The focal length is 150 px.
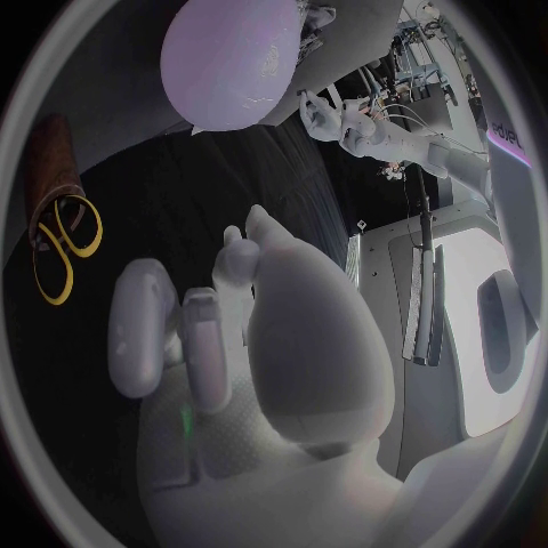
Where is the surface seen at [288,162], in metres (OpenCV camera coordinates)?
(0.184, -0.873, 1.359)

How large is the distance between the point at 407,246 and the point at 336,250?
112.9 centimetres

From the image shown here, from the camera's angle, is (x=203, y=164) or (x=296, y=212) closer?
(x=203, y=164)

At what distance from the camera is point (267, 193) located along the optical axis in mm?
1057

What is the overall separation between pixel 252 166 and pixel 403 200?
255.0 cm

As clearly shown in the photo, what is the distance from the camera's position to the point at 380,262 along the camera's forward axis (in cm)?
186.1

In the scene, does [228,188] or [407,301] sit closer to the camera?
[228,188]

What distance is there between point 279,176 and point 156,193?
38.14 inches

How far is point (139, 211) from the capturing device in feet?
1.457

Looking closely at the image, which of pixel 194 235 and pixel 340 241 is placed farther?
pixel 340 241

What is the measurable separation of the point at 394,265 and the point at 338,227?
969 mm

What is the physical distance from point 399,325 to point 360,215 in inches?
71.01

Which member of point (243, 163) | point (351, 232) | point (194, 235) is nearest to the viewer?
point (194, 235)

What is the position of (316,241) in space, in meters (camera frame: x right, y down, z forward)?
(0.492, -0.268, 1.546)

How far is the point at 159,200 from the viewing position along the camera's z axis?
1.662 feet

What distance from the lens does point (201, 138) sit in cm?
68.9

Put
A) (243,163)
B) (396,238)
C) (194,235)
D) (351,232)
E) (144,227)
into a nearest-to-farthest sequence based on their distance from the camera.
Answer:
(144,227)
(194,235)
(243,163)
(396,238)
(351,232)

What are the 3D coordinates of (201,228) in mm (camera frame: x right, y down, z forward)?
(-308, -162, 647)

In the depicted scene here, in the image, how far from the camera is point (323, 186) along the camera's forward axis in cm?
205.7

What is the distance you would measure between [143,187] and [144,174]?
5.5 cm

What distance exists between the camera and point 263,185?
40.46 inches

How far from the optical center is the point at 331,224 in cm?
201.9

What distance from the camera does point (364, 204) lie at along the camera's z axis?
230.6 centimetres
